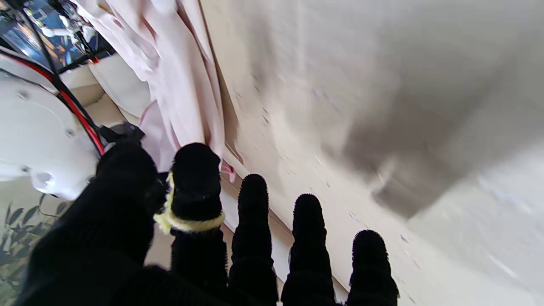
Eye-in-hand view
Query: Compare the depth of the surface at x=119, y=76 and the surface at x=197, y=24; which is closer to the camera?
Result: It looks like the surface at x=197, y=24 is nearer.
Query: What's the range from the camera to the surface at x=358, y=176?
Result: Approximately 16 centimetres.
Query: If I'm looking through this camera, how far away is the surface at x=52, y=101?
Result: Estimated at 19 centimetres.
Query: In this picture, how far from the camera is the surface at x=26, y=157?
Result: It's about 19 centimetres away.
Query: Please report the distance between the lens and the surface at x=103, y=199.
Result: About 6 centimetres from the camera.
